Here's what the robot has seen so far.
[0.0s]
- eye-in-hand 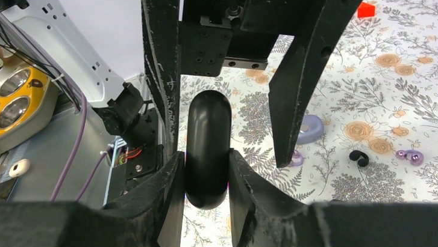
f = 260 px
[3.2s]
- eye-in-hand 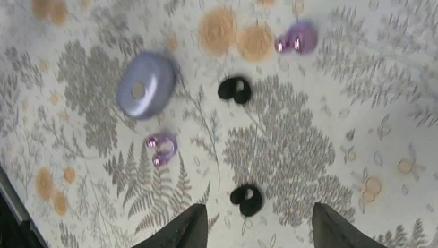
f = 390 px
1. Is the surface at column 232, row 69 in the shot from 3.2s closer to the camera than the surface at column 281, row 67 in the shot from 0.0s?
No
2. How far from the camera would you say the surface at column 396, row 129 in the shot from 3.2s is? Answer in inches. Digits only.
9.3
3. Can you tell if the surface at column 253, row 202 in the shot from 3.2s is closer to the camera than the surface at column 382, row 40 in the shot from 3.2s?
No
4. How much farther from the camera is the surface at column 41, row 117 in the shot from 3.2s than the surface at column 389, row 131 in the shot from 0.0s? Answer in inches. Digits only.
3.6
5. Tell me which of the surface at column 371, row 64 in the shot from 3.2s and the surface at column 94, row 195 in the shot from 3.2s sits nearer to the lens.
surface at column 371, row 64 in the shot from 3.2s
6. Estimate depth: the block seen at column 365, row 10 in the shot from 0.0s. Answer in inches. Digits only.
24.2
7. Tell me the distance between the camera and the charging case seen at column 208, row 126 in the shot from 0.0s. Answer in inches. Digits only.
5.4
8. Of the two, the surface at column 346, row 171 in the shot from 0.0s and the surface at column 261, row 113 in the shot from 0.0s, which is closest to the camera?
surface at column 346, row 171 in the shot from 0.0s
